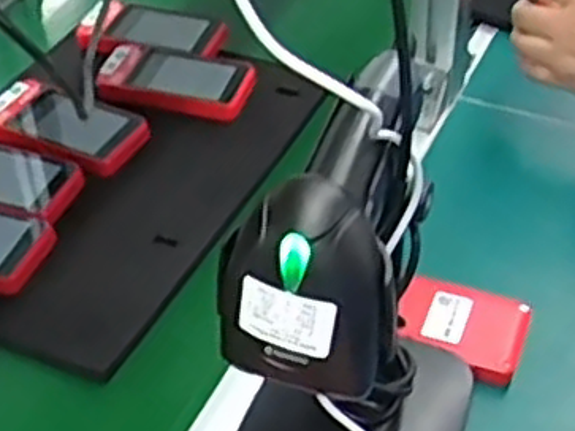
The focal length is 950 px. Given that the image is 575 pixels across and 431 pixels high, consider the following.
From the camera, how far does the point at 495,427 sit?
22.62 inches

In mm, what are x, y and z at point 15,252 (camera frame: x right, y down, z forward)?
(-186, 26, 668)

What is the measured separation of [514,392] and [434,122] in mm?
273

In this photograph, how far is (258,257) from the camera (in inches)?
14.48

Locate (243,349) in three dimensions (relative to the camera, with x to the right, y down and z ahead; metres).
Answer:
(-0.018, 0.055, 0.389)

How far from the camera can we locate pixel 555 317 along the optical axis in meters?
0.644

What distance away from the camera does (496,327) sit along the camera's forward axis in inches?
23.51

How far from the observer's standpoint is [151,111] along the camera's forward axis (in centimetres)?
78.3

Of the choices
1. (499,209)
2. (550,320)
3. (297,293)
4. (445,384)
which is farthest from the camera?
(499,209)

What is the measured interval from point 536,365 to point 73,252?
1.088 feet

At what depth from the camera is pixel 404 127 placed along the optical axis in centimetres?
39.4

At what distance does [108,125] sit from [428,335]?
31.7 cm

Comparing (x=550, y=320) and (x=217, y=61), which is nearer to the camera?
(x=550, y=320)

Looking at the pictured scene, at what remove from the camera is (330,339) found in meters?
0.369

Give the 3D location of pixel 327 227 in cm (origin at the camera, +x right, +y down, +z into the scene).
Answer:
(1.5, 0.5, 36.0)

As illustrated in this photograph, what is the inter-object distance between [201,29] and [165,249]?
10.30 inches

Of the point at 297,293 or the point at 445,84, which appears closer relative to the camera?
the point at 297,293

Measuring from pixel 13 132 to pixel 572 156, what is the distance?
0.435 meters

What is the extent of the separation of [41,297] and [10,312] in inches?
0.92

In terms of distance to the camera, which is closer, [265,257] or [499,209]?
[265,257]

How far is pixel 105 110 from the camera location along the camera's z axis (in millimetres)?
776

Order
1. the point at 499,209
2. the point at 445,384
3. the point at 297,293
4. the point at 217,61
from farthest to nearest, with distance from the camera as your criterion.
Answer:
the point at 217,61
the point at 499,209
the point at 445,384
the point at 297,293

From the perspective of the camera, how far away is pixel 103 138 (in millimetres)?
750
